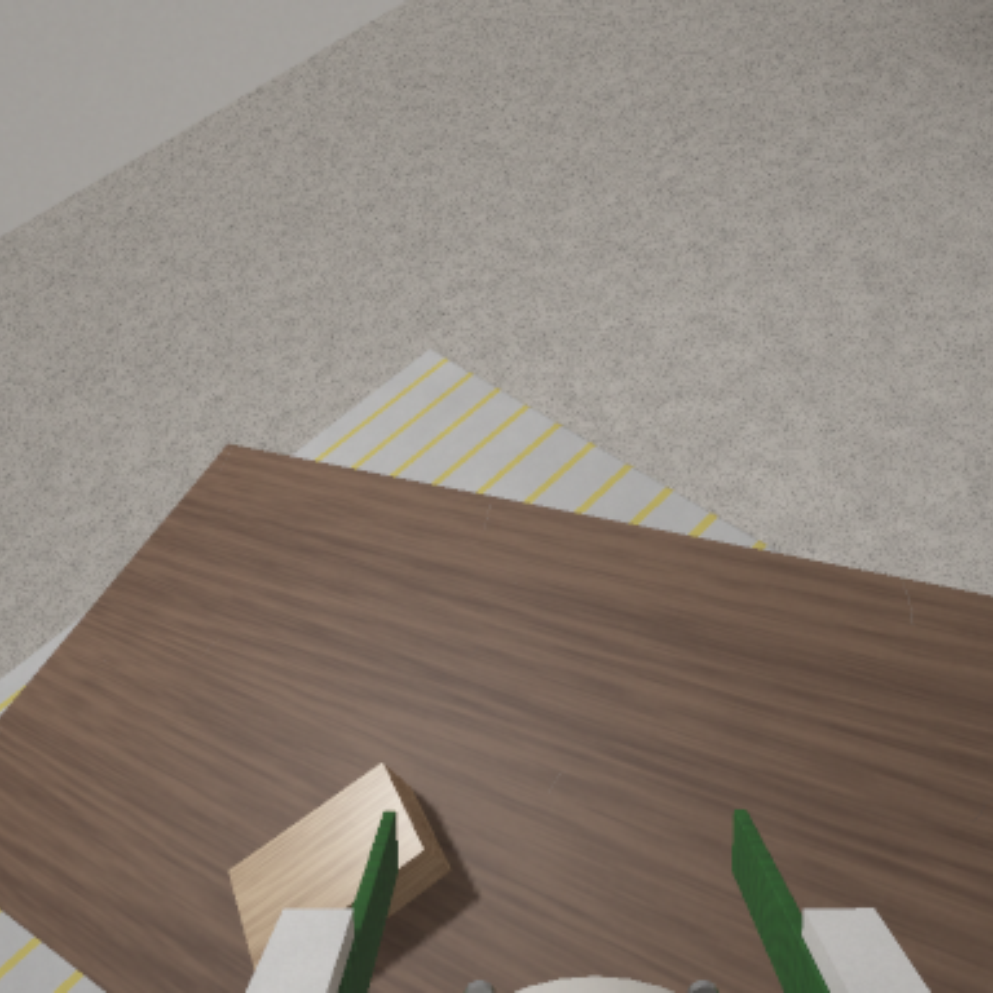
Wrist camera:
The side of the gripper that the block is on is the left.
From the fingertips, the distance to point (647, 911) comes to 95 mm.
Relative to the jaws, the side-to-side position of point (146, 989) is 155 mm to the left.
The along-axis distance from the fingertips to the block works out to 70 mm.
Relative to the jaws, the side-to-side position of point (588, 784) is 15 mm to the right.
The remaining forward travel before the fingers are even with point (146, 989) is 78 mm.
